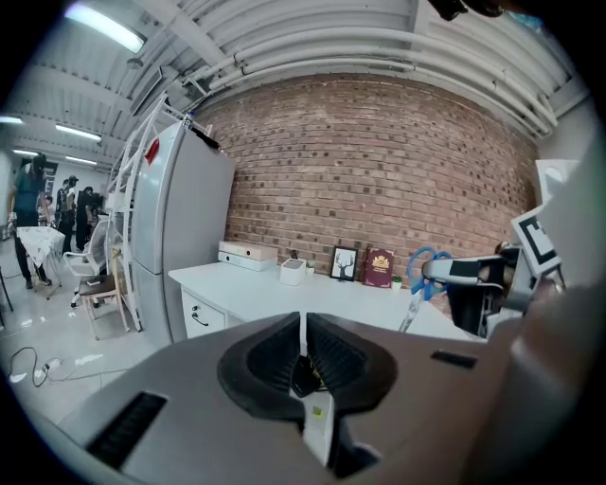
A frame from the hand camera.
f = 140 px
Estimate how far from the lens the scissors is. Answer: Around 6.7 inches.
